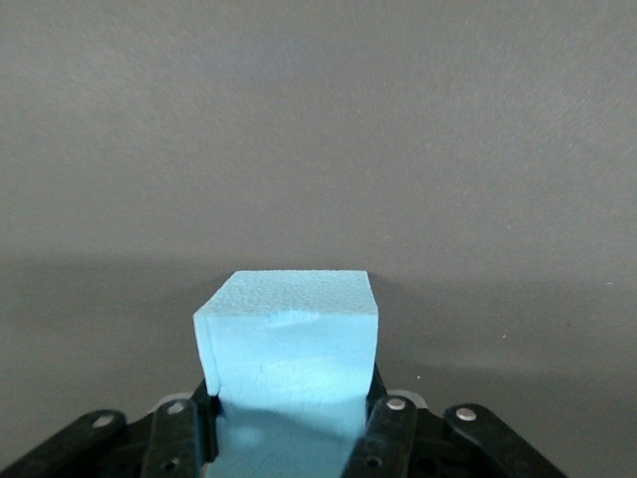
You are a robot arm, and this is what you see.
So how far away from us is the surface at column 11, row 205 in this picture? About 7 inches from the camera.
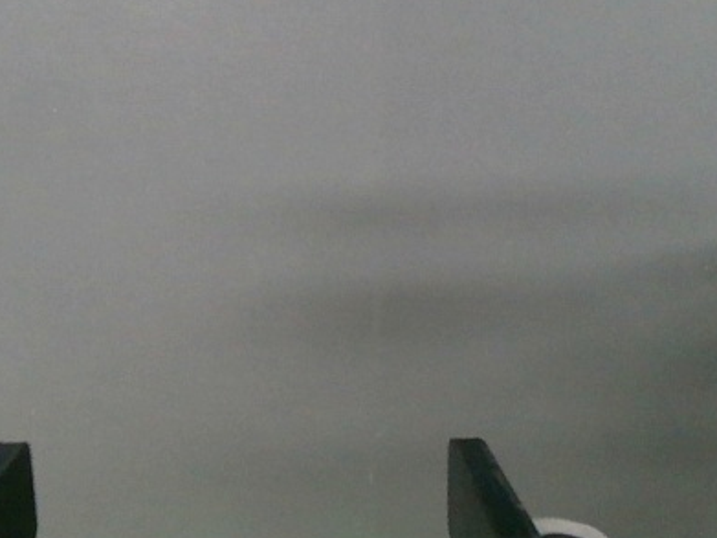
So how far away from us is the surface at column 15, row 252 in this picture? About 22 inches from the camera.
